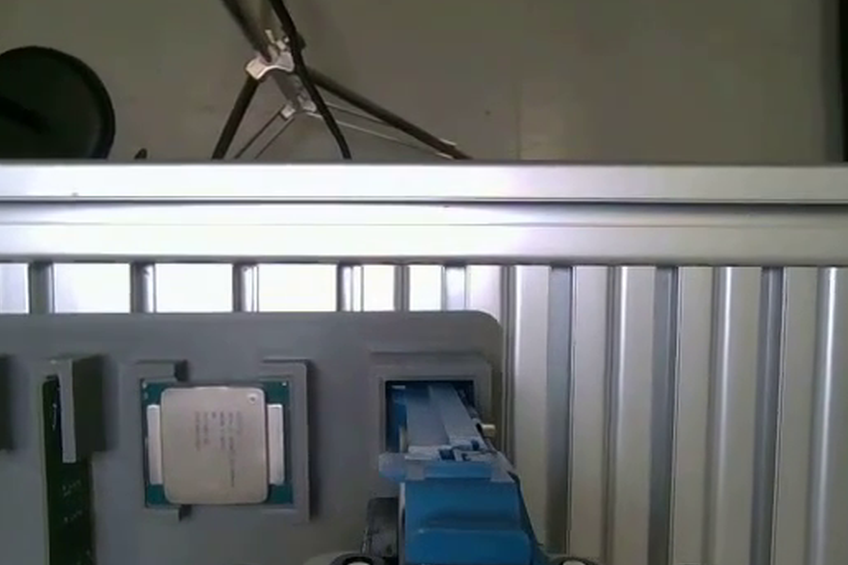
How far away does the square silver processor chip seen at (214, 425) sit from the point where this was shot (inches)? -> 9.0
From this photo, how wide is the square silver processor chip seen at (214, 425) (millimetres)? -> 37
